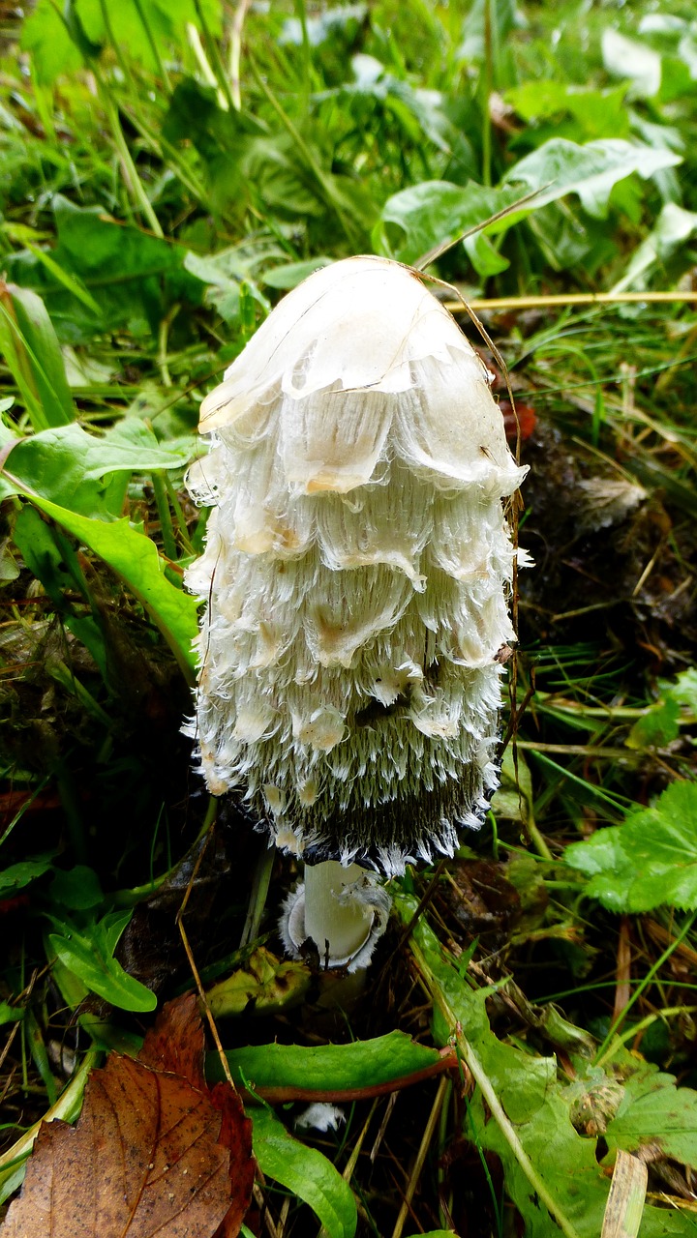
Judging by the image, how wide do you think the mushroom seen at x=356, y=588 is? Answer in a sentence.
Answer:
The mushroom seen at x=356, y=588 is approximately 5.4 cm in width.
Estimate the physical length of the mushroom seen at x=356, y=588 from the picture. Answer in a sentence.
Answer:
The length of the mushroom seen at x=356, y=588 is about 12.0 cm.
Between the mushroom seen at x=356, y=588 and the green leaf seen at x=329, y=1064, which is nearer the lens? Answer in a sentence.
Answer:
In the depth comparison of the green leaf seen at x=329, y=1064 and the mushroom seen at x=356, y=588, the closer one is the mushroom.
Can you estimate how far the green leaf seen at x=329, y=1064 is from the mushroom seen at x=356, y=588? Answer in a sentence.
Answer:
The estimated distance from the green leaf seen at x=329, y=1064 to the mushroom seen at x=356, y=588 is 10.6 cm.
